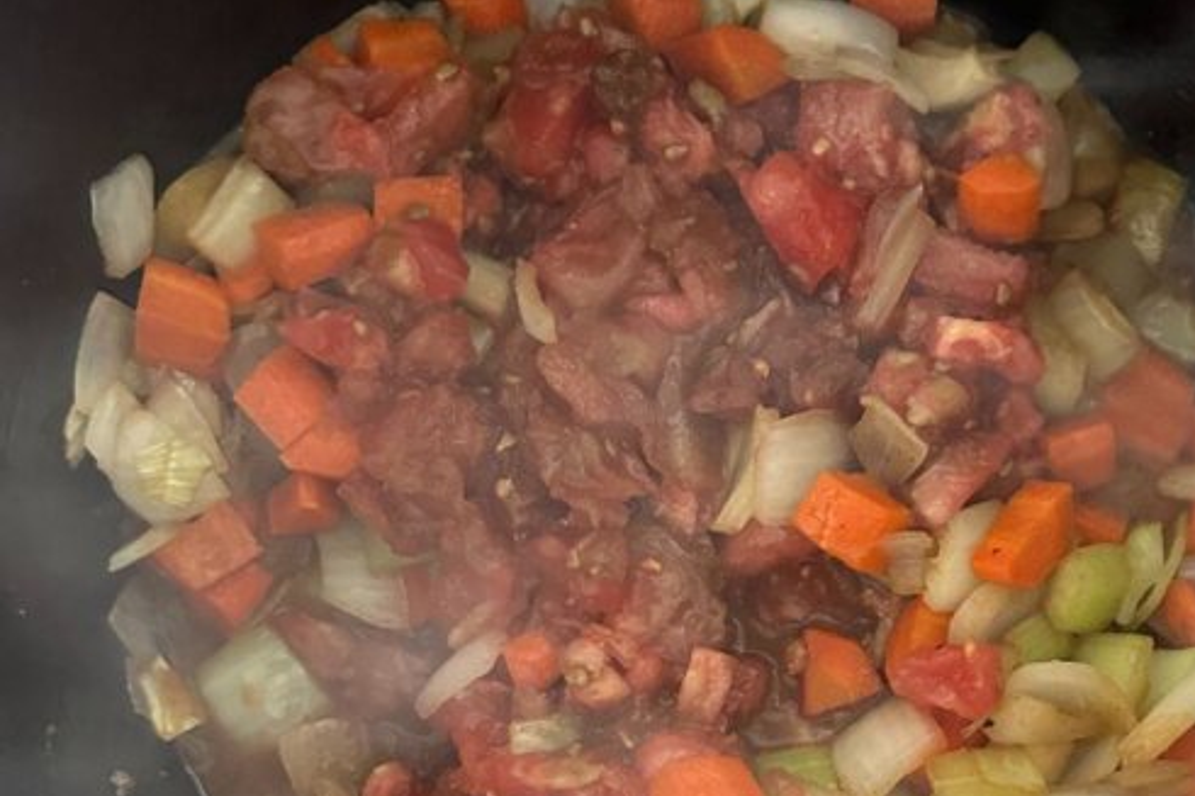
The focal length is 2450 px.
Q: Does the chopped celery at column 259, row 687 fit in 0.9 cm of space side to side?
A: no
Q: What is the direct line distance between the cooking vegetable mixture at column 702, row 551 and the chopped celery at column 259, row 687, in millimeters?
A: I get 84 mm.
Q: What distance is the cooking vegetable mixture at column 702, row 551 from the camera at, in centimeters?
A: I'd estimate 44.1 cm.
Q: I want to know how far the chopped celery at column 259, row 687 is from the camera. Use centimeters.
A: That's 44.3 cm.
